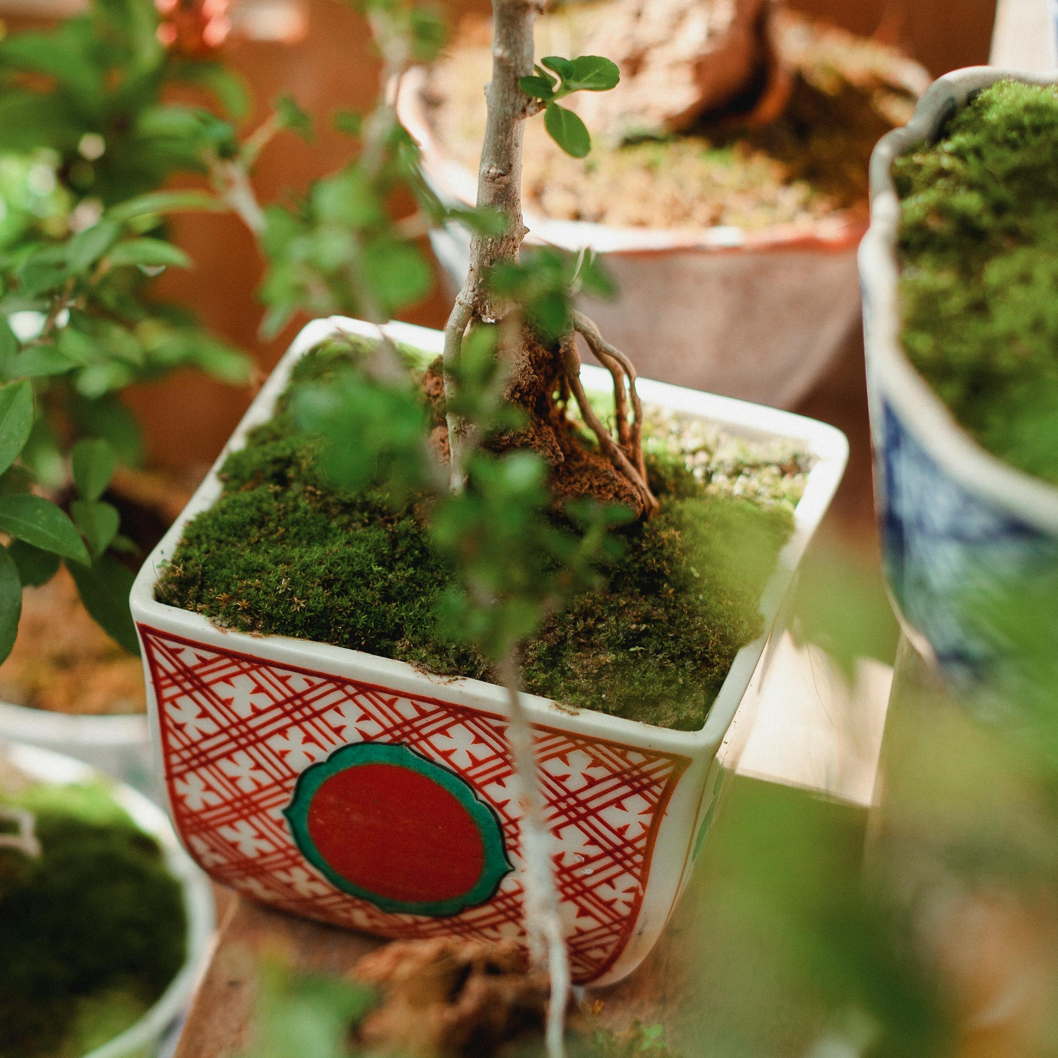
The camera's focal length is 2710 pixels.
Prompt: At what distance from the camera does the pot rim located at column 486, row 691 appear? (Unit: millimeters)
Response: 356

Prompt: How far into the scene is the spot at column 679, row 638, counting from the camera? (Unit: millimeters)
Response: 368

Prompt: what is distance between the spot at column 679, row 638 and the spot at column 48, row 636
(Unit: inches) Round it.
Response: 9

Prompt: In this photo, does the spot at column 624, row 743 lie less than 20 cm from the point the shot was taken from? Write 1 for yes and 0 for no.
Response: 0

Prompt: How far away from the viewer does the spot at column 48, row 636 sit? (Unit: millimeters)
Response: 584

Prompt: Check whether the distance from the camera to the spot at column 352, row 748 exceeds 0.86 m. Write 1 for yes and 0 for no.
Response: 0

